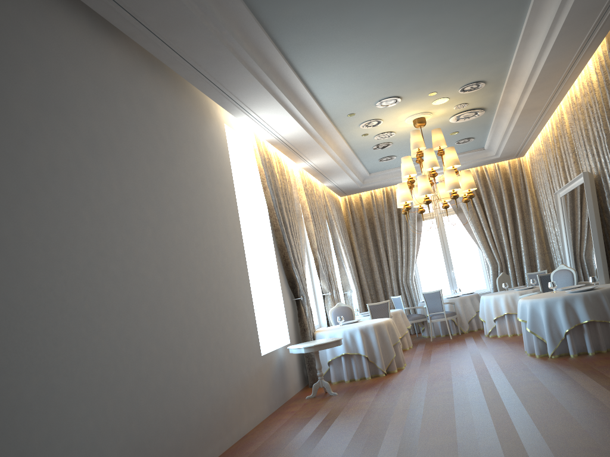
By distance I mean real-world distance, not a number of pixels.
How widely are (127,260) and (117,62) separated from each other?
6.35 feet

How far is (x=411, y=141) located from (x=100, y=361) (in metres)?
6.97

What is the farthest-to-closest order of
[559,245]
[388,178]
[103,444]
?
1. [388,178]
2. [559,245]
3. [103,444]

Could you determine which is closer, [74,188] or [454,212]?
[74,188]

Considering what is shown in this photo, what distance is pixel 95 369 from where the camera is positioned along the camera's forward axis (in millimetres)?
3834

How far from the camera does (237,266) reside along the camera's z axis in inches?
273

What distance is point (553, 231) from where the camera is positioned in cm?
1255

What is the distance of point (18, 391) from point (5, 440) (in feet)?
0.90

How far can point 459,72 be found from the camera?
7883 mm

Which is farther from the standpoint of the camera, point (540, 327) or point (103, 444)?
point (540, 327)

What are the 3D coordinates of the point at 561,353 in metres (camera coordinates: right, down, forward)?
(3.63, 1.77, 7.48)

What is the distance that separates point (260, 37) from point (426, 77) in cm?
314

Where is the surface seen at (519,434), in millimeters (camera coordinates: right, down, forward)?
(1777, 1713, 4384)

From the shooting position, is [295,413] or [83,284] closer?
[83,284]

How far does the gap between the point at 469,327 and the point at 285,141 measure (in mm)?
6678

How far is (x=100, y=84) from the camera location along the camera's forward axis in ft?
15.3

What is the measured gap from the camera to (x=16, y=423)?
10.1 ft

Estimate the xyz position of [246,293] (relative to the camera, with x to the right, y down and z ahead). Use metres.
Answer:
(-0.77, 0.87, 7.04)

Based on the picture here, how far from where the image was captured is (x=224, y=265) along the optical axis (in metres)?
6.49

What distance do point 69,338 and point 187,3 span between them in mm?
2927

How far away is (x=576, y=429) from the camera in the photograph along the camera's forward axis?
425 cm

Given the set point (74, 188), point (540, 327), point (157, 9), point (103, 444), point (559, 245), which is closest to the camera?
point (103, 444)

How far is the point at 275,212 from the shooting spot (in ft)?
28.3
